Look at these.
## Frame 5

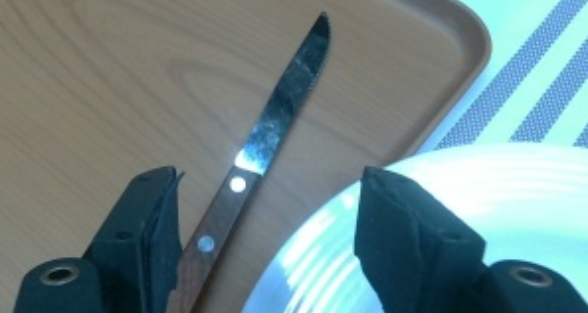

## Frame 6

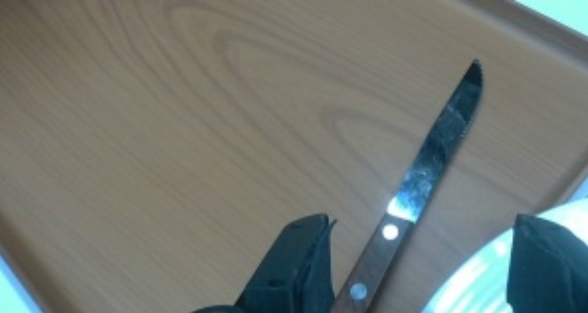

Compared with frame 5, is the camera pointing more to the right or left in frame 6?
left
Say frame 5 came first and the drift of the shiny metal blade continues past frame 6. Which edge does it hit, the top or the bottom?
the bottom
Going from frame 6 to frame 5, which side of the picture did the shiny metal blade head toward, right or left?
left
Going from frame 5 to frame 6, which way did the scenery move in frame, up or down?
down
